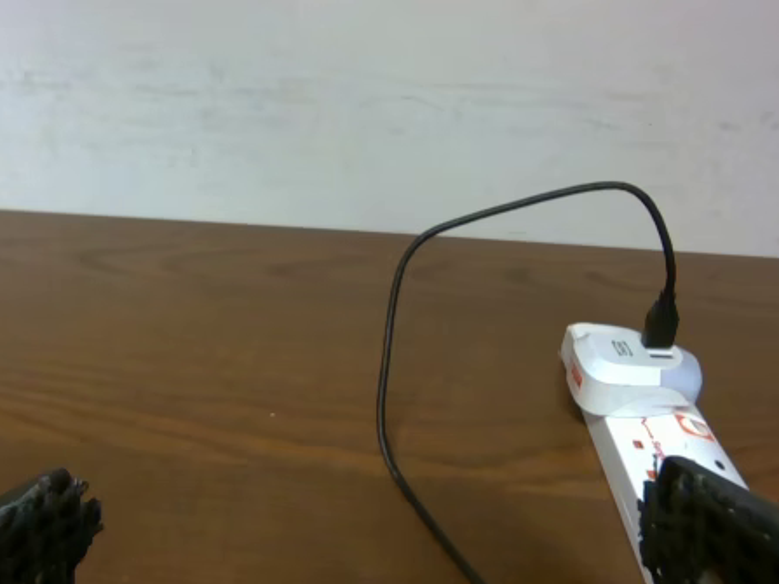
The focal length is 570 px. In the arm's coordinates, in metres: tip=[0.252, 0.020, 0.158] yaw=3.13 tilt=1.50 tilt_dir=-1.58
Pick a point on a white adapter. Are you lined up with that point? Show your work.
White adapter: at (635, 384)
Spot straight below the gripper: below the image
Offset right in the image: about 0.162 m
Offset up in the image: about 0.202 m
Image right, in the arm's axes = (cos(yaw), sin(yaw)) = (cos(3.13), sin(3.13)) = (-1.000, 0.012)
Image up, in the arm's axes = (-sin(yaw), cos(yaw)) = (-0.012, -1.000)
Move = offset right * image right + offset up * image up = 0.162 * (-1.000, 0.012) + 0.202 * (-0.012, -1.000) = (-0.164, -0.200) m
Target = tip + move = (0.252, 0.020) + (-0.164, -0.200) = (0.088, -0.180) m
Distance to move = sqrt((-0.164)^2 + (-0.200)^2) = 0.259 m
Lined up (within 0.02 m)? 0.259 >= 0.02, so no
